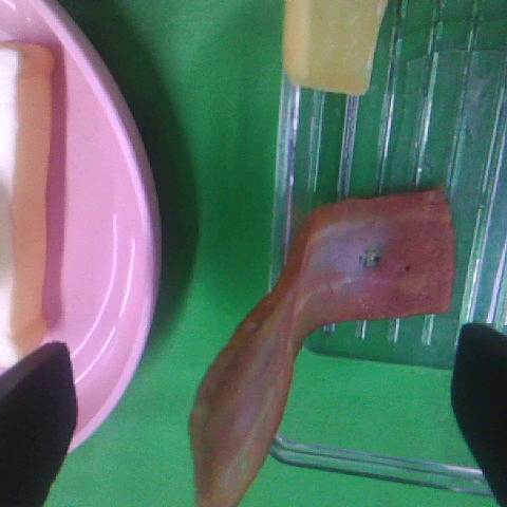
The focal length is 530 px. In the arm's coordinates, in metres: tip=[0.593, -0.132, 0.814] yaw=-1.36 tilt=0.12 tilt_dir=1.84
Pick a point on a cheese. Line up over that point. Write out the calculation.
Cheese: pixel (330, 36)
Spot straight below the gripper: (253, 370)
Offset right in the image ~ 0.013 m
Offset up in the image ~ 0.071 m
Image right, in the arm's axes = (cos(yaw), sin(yaw)) = (cos(-1.36), sin(-1.36)) = (0.209, -0.978)
Image up, in the arm's axes = (-sin(yaw), cos(yaw)) = (0.978, 0.209)
Move = offset right * image right + offset up * image up = 0.013 * (0.209, -0.978) + 0.071 * (0.978, 0.209) = (0.072, 0.002) m
New position = tip + move = (0.593, -0.132) + (0.072, 0.002) = (0.665, -0.130) m
Length of the move = sqrt(0.072**2 + 0.002**2) = 0.072 m
Lined up before the move (within 0.02 m)? 0.072 >= 0.02, so no
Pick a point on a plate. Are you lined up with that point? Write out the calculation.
Plate: pixel (101, 282)
Spot straight below the gripper: (253, 370)
Offset right in the image ~ -0.061 m
Offset up in the image ~ -0.014 m (measured in the arm's xy plane; from this camera angle, the point appears above the landing spot)
Image right, in the arm's axes = (cos(yaw), sin(yaw)) = (cos(-1.36), sin(-1.36)) = (0.209, -0.978)
Image up, in the arm's axes = (-sin(yaw), cos(yaw)) = (0.978, 0.209)
Move = offset right * image right + offset up * image up = -0.061 * (0.209, -0.978) + (-0.014) * (0.978, 0.209) = (-0.026, 0.057) m
New position = tip + move = (0.593, -0.132) + (-0.026, 0.057) = (0.567, -0.075) m
Length of the move = sqrt((-0.026)**2 + 0.057**2) = 0.063 m
Lined up (within 0.02 m)? 0.063 >= 0.02, so no
